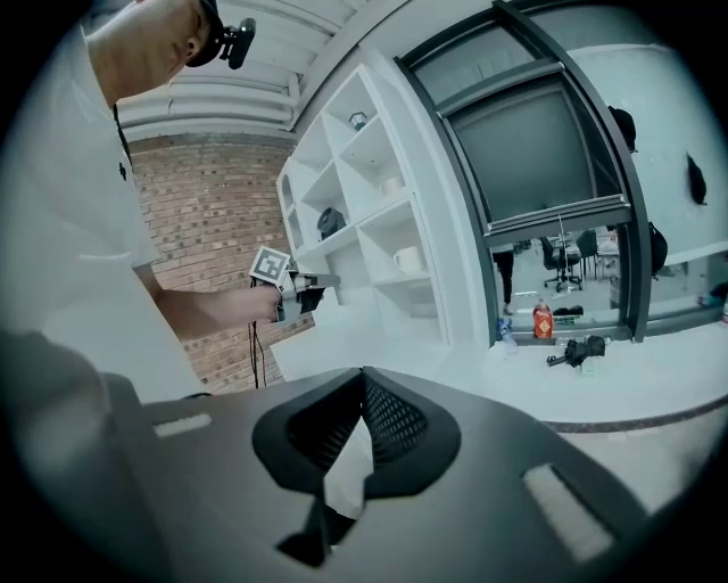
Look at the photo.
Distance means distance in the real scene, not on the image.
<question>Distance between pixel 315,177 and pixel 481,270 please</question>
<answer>Approximately 120.8 centimetres</answer>
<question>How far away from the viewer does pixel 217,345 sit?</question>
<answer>Approximately 89.3 centimetres</answer>
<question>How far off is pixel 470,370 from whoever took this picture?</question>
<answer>Approximately 63.3 centimetres</answer>
